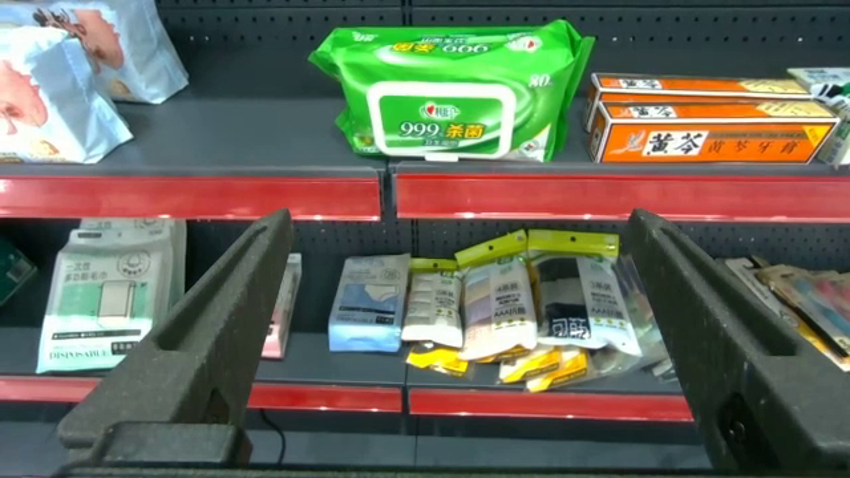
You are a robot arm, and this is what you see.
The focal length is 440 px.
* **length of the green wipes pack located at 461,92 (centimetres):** 18
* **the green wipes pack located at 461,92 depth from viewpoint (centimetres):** 32
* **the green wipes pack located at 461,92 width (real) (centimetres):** 10
